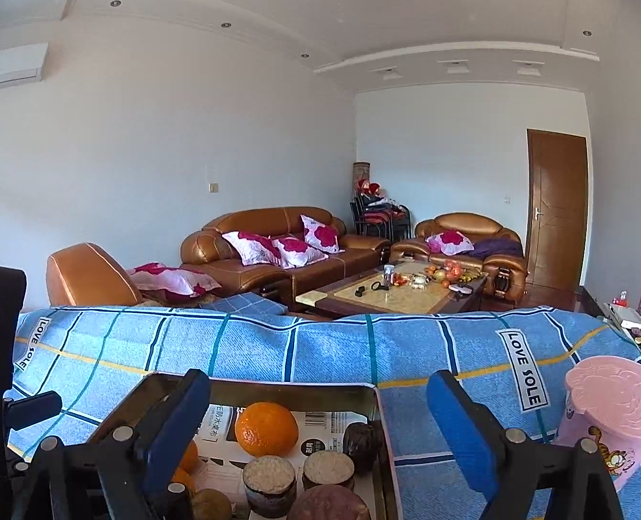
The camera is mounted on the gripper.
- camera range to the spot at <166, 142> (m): 2.17
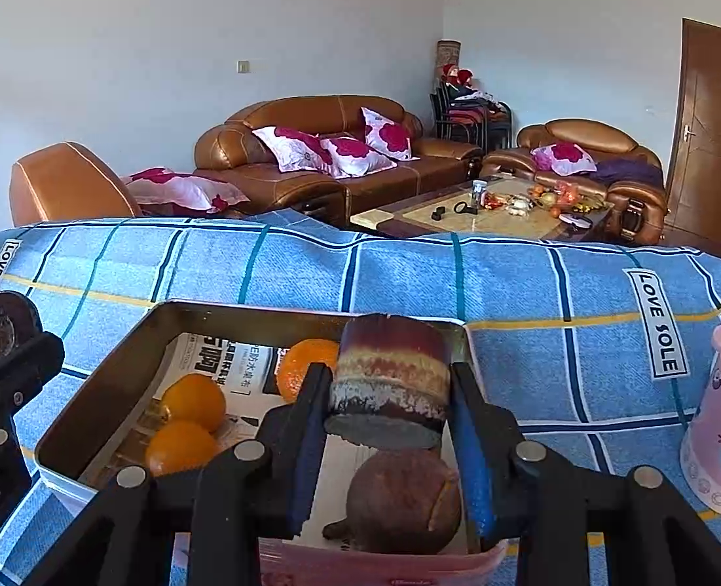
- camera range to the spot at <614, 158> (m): 2.71
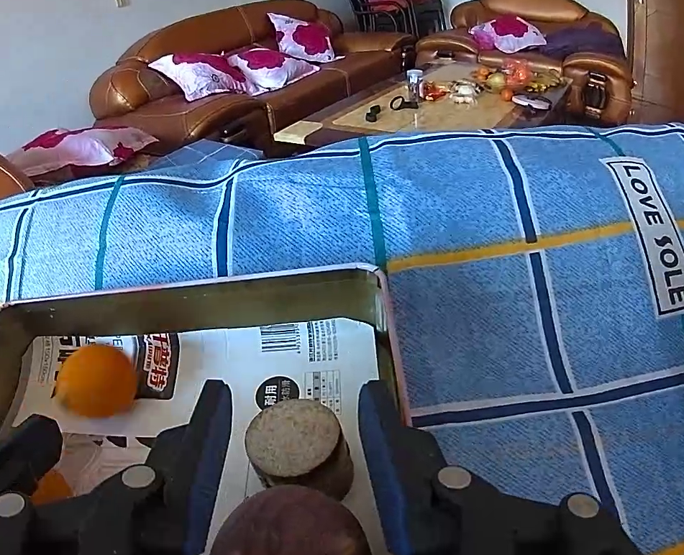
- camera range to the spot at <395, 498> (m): 0.08
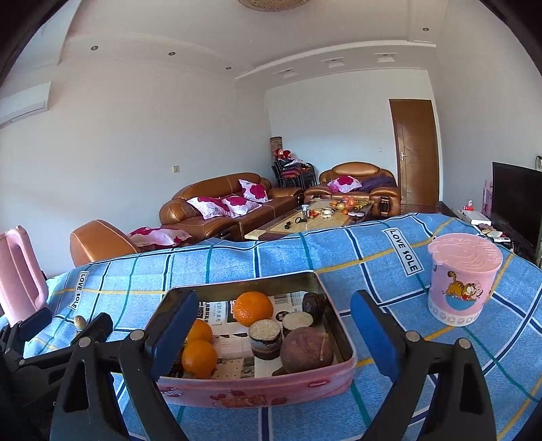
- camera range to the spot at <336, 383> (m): 0.13
